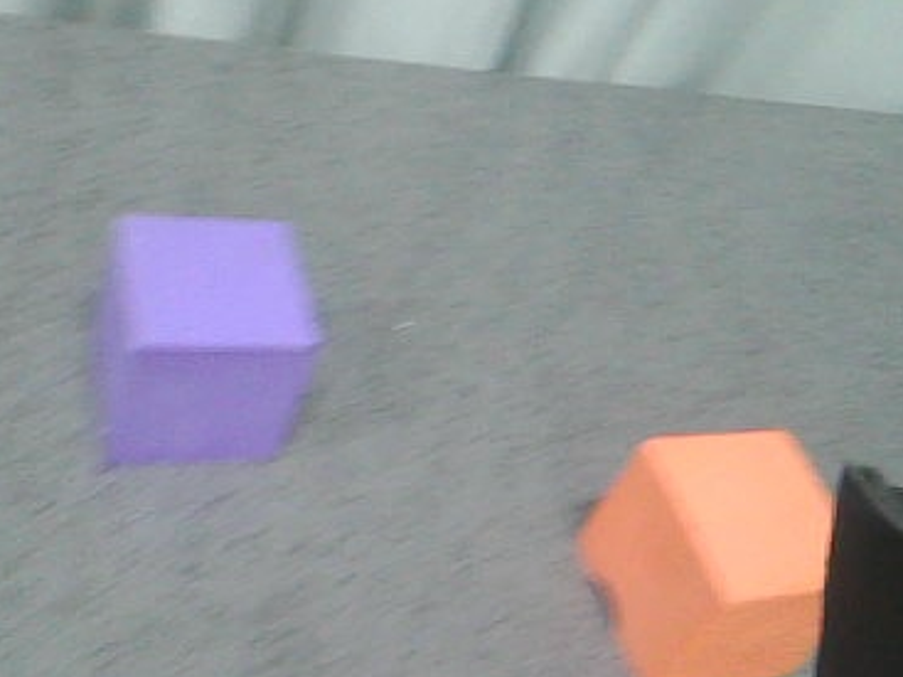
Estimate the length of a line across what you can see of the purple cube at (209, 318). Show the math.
Physical span ~ 8.2 cm
Endpoints: (209, 220), (209, 459)
Apparent span = 459 - 220 = 239 px
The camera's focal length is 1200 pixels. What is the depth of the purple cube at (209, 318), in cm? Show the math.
Distance = focal length * physical span / apparent span = 1200 * 8.2 / 239 = 41.2 cm
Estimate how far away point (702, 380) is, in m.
0.525
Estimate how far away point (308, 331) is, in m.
0.394
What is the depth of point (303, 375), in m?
0.399
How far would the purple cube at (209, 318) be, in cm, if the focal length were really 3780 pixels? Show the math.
Distance = focal length * physical span / apparent span = 3780 * 8.2 / 239 = 129.7 cm
